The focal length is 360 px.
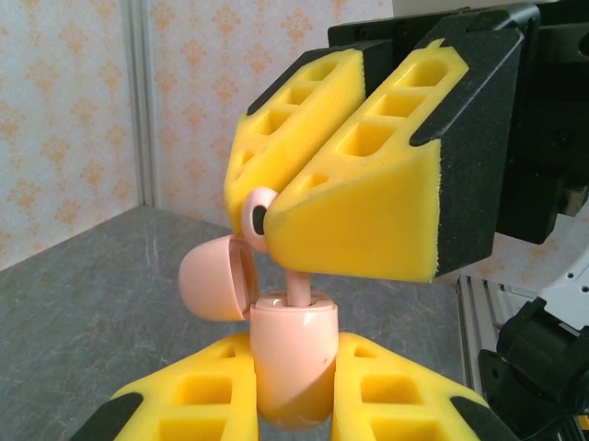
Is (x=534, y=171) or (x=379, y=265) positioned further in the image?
(x=534, y=171)

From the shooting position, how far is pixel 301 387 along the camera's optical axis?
2.85 inches

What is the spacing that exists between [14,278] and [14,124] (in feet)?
0.81

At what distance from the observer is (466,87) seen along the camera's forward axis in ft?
0.24

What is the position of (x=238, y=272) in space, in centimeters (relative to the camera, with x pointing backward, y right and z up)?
(-8.5, -1.2, -1.2)

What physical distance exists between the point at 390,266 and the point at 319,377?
0.03m

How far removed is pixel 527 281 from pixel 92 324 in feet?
2.40

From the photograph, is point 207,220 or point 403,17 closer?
point 403,17

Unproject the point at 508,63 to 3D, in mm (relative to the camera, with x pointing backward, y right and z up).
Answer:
(-75, 46, 33)

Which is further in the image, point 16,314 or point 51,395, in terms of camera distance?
point 16,314

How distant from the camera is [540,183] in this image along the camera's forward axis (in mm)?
105

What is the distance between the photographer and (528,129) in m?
0.10

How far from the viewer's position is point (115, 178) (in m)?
0.80

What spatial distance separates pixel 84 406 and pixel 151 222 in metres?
0.44

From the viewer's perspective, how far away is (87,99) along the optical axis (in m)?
0.69

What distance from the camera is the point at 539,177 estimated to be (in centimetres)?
10.5

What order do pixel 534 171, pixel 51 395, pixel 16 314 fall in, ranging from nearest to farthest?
pixel 534 171
pixel 51 395
pixel 16 314

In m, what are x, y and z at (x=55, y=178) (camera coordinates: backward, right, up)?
(-0.661, -0.432, 0.079)

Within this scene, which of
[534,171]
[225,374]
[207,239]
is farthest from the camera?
[207,239]

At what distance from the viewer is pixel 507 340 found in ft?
1.22

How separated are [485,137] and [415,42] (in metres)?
0.05

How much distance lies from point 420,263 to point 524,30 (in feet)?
0.21

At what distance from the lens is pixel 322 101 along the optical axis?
0.10m
